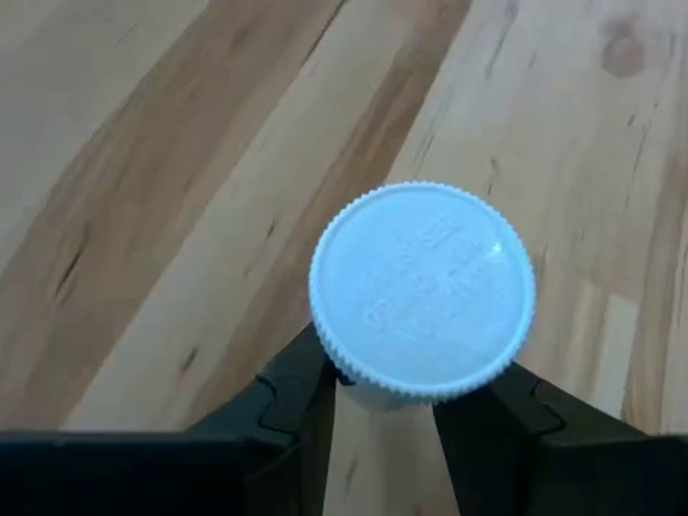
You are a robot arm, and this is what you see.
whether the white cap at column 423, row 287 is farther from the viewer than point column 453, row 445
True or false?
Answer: false
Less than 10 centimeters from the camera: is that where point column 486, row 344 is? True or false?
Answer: true
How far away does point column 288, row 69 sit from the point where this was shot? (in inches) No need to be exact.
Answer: 6 inches
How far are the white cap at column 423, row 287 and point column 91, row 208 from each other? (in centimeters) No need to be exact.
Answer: 11 centimeters
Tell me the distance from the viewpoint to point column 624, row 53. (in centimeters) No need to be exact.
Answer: 19 centimeters
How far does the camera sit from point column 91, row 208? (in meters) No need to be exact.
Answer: 0.13 meters
